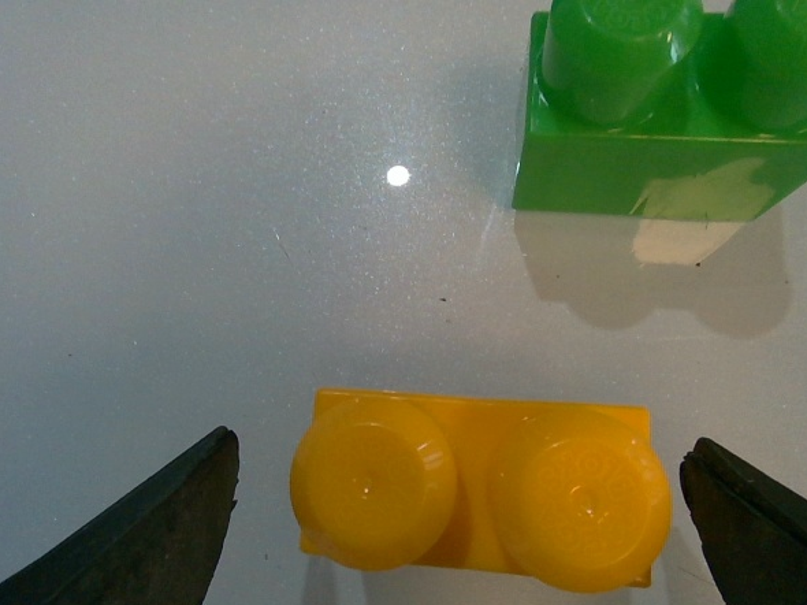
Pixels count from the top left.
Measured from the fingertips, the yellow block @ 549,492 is 1.1 in away.
